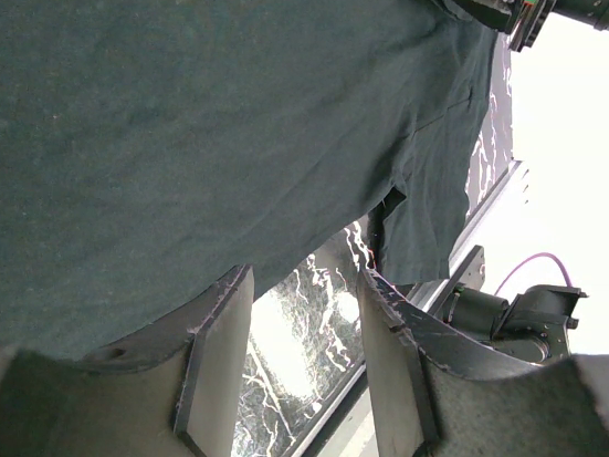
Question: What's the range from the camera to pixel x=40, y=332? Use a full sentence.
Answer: The distance between the lens and pixel x=40, y=332 is 20.0 cm.

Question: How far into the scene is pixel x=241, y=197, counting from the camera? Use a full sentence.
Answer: From where the picture was taken, pixel x=241, y=197 is about 27.0 cm away.

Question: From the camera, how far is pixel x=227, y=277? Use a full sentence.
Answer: From the look of it, pixel x=227, y=277 is 13.3 cm from the camera.

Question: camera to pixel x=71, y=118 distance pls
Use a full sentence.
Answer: Relative to the camera, pixel x=71, y=118 sits at a depth of 19.1 cm.

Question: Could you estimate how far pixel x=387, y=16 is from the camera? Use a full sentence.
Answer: The distance from the camera to pixel x=387, y=16 comes out to 34.2 cm.

